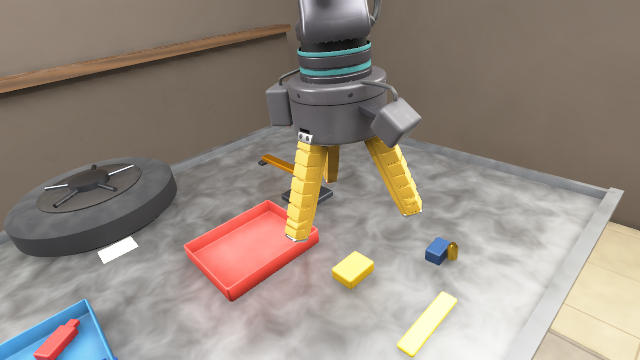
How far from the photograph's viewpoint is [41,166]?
54.79 inches

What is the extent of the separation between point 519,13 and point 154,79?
1.724m

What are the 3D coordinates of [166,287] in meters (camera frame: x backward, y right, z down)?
(-0.548, -0.243, 0.170)

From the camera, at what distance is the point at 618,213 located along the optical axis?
1668 millimetres

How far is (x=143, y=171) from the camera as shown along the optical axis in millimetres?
783

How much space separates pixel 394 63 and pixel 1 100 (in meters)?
1.966

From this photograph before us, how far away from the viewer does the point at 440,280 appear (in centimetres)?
50.4

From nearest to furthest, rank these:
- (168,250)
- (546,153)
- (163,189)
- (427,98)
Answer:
(168,250) → (163,189) → (546,153) → (427,98)

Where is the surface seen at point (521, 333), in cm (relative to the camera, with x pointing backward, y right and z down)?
(-40.1, 23.3, 17.7)

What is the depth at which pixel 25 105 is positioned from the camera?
4.271 ft

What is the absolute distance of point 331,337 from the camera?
0.442 meters

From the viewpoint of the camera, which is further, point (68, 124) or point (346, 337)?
point (68, 124)

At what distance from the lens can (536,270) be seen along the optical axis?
50.2 centimetres

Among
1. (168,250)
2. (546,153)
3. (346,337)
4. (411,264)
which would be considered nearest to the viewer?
(346,337)

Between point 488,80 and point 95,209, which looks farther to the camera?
point 488,80

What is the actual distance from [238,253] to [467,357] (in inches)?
14.79

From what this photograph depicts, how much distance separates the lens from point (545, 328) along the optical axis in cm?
40.3

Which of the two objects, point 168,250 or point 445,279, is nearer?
point 445,279

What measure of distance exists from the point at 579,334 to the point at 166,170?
145.2cm

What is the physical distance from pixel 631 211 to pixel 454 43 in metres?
1.186

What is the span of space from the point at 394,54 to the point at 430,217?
1.826 metres

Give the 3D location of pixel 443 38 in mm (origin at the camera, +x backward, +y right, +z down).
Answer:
(-1942, 692, -793)

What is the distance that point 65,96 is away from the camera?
1376 mm
